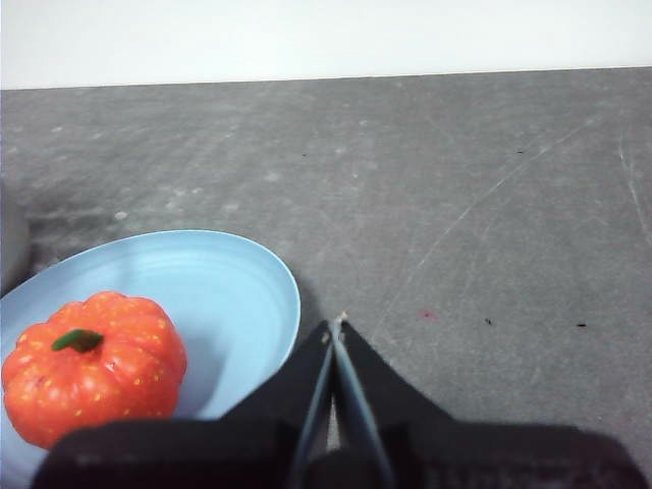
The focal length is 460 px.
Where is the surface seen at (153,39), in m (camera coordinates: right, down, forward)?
(-0.295, -0.333, 0.753)

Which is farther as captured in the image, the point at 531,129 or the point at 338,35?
the point at 338,35

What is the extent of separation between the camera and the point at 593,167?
428mm

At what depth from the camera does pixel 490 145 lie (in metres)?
0.487

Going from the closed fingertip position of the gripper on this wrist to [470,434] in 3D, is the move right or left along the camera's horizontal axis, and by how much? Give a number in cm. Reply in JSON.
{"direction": "right", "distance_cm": 1.7}

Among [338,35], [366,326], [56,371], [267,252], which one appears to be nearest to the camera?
[56,371]

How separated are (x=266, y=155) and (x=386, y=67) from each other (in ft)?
1.054

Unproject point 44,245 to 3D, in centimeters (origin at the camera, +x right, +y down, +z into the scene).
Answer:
(-24.7, 0.2, 39.4)

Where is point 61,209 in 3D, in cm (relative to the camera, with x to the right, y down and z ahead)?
(-26.2, -3.3, 44.4)

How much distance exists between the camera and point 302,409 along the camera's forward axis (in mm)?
82

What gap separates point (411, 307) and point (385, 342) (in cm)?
3.5

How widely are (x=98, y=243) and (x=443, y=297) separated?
28.7 cm

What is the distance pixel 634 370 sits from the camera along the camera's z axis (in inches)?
9.75

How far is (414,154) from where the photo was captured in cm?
48.3

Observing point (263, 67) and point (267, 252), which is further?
point (263, 67)

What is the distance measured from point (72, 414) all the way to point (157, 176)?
1.134ft

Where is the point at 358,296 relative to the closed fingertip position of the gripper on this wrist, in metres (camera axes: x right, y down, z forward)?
(0.016, 0.011, 0.178)

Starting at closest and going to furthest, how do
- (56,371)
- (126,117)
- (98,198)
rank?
(56,371)
(98,198)
(126,117)

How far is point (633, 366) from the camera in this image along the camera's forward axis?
0.249m

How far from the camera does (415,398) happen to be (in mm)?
86

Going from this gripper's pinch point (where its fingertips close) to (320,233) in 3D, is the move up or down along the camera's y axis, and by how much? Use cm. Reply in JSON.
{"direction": "up", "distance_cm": 3.4}

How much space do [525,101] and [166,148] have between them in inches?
17.56

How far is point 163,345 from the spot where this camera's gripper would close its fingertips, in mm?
118

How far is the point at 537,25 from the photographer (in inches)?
26.10

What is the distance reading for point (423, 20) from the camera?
0.682m

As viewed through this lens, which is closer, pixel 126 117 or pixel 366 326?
pixel 366 326

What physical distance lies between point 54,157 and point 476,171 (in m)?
0.483
